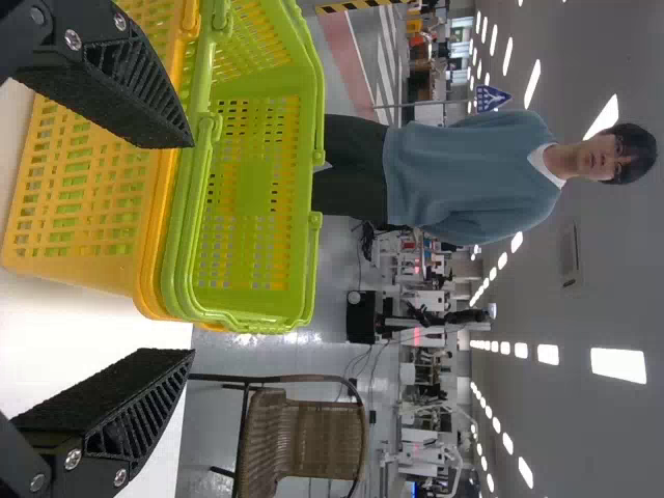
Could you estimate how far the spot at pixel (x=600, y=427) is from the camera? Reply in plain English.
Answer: The spot at pixel (x=600, y=427) appears at a camera distance of 172.1 inches.
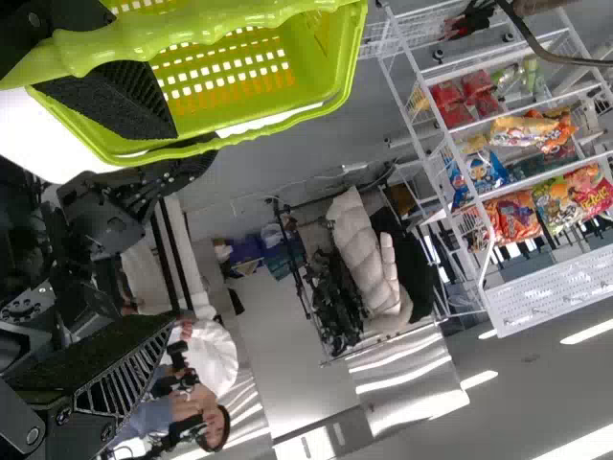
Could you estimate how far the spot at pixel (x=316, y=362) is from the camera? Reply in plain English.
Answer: The spot at pixel (x=316, y=362) appears at a camera distance of 187.3 inches.
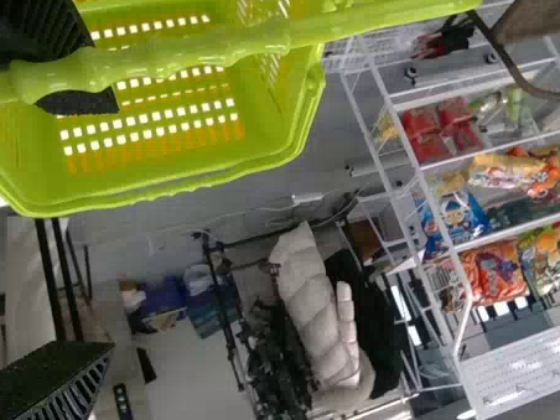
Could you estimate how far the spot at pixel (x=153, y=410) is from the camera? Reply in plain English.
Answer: The spot at pixel (x=153, y=410) appears at a camera distance of 183.7 inches.
